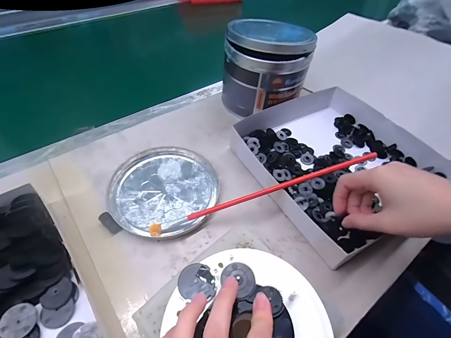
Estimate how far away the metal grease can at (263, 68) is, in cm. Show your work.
Edge pixels: (244, 19), (244, 117)
Actual span ≈ 15.3 cm
Span in the image = 117 - 19 = 98 px
Focal length ≈ 260 px
Depth = focal length · actual span / span in the image = 260 · 15.3 / 98 = 40.6 cm
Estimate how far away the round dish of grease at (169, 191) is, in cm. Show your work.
Edge pixels: (105, 192), (219, 191)
Actual span ≈ 14.0 cm
Span in the image = √((219 - 105)² + (192 - 191)²) = 114 px
Depth = focal length · actual span / span in the image = 260 · 14.0 / 114 = 31.9 cm
